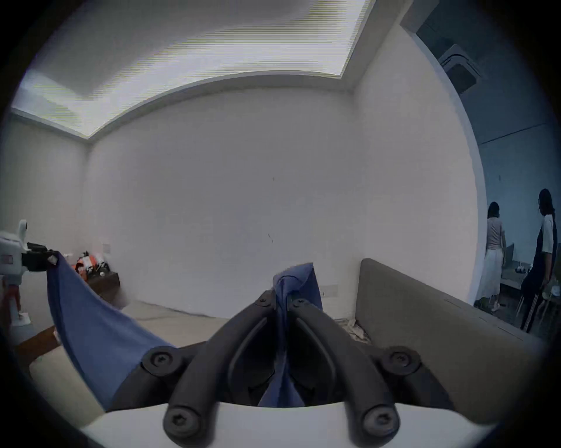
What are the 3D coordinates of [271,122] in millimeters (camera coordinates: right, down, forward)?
(-65, -733, 1059)

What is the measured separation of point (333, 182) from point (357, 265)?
621mm

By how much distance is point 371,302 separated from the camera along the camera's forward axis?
869mm

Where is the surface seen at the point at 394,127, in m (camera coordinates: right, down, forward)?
(0.632, -0.535, 0.678)

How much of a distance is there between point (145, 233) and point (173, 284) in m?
0.488

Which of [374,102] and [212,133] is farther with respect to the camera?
[212,133]

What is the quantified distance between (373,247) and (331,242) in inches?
11.67

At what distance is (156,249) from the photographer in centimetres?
110.2

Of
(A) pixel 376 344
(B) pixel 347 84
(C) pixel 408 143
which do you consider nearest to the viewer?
(C) pixel 408 143

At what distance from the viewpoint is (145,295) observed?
1.124 meters

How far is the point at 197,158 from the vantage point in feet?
3.510

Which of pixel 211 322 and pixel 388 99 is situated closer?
pixel 388 99

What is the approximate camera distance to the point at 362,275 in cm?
103.0

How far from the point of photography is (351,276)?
1.111 m

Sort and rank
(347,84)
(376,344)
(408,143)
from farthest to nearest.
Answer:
1. (347,84)
2. (376,344)
3. (408,143)

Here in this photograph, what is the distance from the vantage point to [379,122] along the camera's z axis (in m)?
0.809

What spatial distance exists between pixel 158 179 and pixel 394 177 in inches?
64.61

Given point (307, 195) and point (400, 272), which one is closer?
point (400, 272)

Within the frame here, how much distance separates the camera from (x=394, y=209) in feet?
2.562

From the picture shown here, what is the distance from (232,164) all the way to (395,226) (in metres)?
1.093

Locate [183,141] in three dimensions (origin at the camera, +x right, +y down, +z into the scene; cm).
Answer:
(-75.7, -65.3, 106.1)

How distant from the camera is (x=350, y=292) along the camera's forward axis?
1116 mm

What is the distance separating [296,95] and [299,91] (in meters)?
0.058
